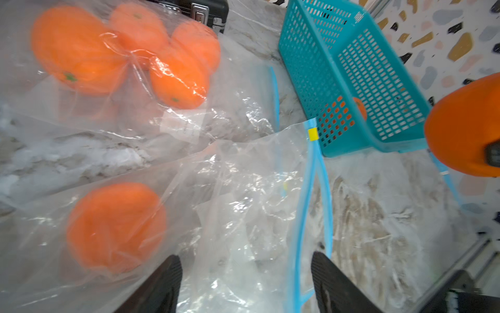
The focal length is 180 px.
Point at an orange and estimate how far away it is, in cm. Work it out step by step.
Pixel: (75, 47)
Edge pixels: (60, 80), (99, 20)
Size in pixels = sqrt((99 - 60)^2 + (80 - 20)^2) = 72 px
Physical size ≈ 6.7 cm
Depth = focal length * physical size / size in pixels = 180 * 6.7 / 72 = 16.8 cm
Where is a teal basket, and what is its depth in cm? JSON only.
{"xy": [342, 62], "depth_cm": 47.9}
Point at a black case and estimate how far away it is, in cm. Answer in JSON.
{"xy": [209, 12], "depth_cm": 28.4}
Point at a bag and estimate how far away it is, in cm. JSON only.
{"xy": [217, 206], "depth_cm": 22.3}
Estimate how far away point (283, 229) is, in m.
0.25
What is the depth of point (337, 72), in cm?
25.7
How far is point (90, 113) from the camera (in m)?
0.20
